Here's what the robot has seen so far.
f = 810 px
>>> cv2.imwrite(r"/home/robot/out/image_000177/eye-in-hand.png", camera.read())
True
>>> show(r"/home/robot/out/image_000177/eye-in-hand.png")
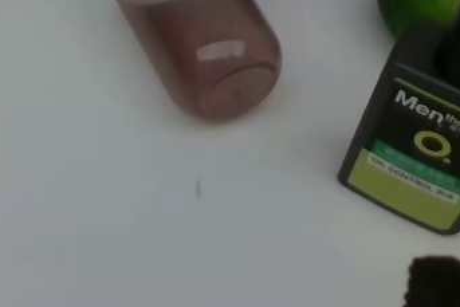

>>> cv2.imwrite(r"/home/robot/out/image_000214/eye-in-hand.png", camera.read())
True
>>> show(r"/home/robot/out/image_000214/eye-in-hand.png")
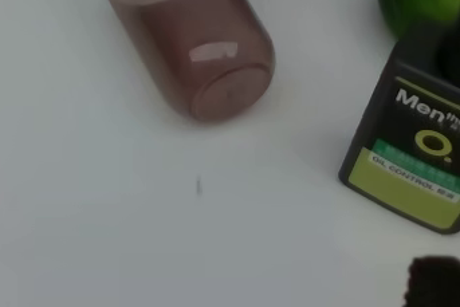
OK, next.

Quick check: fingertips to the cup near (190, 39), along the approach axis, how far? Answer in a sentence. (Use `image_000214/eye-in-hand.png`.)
Counting only the direction the gripper points, the cup near (190, 39) is ahead of the jaw tips by 280 millimetres.
